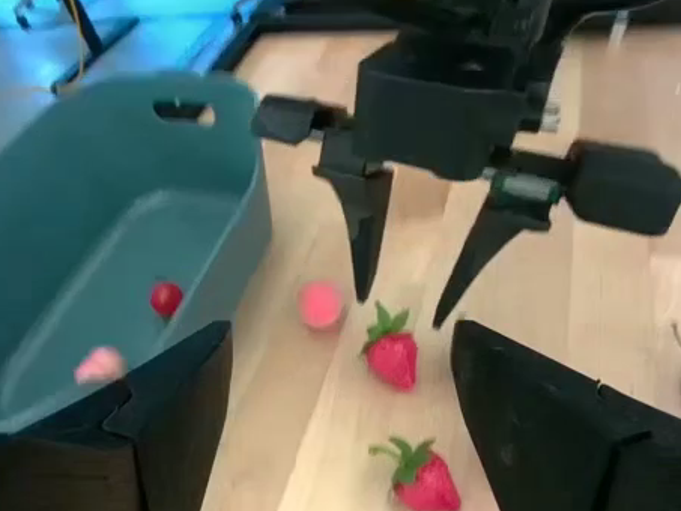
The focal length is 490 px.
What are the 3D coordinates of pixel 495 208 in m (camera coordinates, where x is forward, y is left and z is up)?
(0.218, -0.067, 0.021)

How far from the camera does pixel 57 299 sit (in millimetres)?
384

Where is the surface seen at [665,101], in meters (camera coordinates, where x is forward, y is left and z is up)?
(0.448, -0.282, 0.134)

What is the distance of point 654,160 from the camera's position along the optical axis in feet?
0.635

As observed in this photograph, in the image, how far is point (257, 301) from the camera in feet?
1.206

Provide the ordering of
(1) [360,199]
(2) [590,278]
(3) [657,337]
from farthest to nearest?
1. (2) [590,278]
2. (3) [657,337]
3. (1) [360,199]

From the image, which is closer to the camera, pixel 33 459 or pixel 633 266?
pixel 33 459

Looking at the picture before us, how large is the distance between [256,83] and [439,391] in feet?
1.397

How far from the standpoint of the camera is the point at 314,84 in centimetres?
55.1

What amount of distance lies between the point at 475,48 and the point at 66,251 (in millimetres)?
356

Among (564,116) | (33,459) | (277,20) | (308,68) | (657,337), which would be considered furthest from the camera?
(277,20)

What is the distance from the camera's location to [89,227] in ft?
1.350

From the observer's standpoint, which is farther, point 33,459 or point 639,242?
point 639,242

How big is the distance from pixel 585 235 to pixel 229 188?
0.287m

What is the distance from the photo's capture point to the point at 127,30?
2996 mm

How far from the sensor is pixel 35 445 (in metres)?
0.040

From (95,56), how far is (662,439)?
339.6 cm

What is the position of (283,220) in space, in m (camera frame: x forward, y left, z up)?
(0.420, 0.050, 0.030)

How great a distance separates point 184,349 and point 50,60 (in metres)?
3.553

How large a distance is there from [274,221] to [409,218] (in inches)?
4.51

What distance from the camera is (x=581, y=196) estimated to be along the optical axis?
20.0 centimetres

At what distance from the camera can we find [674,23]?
1.682 ft

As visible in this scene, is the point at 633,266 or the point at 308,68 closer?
the point at 633,266
